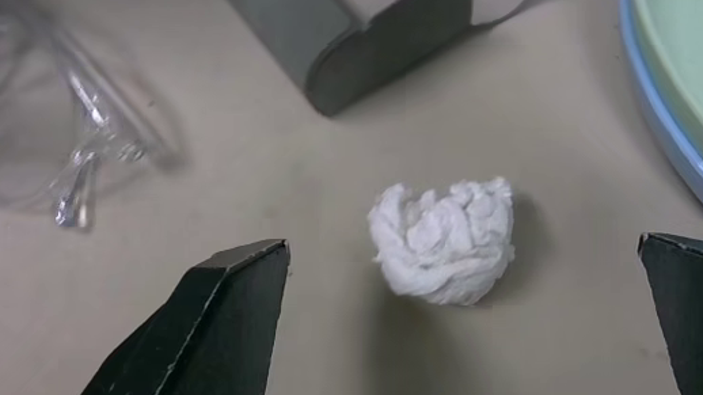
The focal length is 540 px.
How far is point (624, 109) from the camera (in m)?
0.162
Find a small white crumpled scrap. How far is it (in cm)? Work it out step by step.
Pixel: (444, 239)
Endpoints: (377, 248), (512, 239)
Apparent size = √((512 - 377)² + (248 - 239)²) = 135 px
Physical size ≈ 3.1 cm
Distance = focal length · physical size / apparent size = 540 · 3.1 / 135 = 12.4 cm
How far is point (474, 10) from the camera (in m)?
0.175
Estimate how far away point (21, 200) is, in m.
0.145
